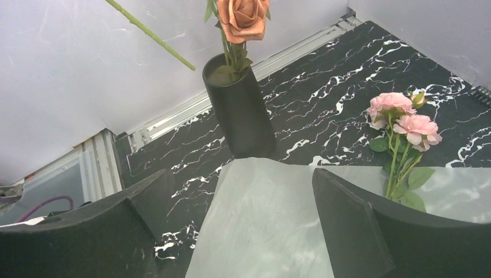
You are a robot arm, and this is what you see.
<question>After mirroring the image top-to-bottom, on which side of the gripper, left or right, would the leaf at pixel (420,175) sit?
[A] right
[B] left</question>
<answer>A</answer>
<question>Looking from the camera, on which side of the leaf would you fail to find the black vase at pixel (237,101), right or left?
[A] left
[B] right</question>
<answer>B</answer>
